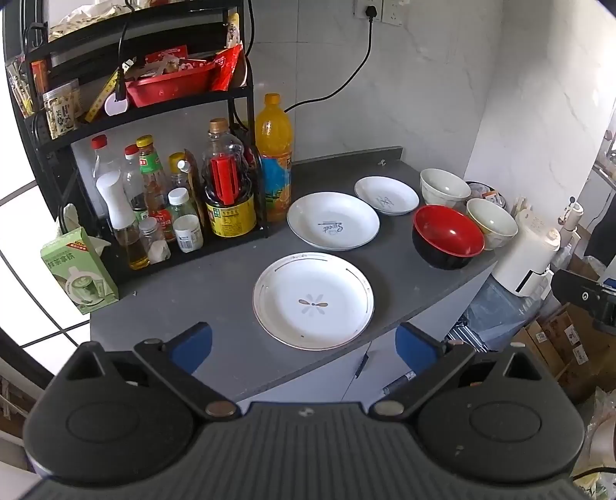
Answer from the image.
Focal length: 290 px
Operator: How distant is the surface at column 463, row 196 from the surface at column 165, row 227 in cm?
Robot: roughly 74.3 cm
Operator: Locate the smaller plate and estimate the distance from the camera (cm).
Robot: column 386, row 195, 74.8 cm
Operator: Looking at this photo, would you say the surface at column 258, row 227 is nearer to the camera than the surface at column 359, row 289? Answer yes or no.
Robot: No
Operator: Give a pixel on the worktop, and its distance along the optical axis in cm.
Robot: column 200, row 292, 49.9 cm
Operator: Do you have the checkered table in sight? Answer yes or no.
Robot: No
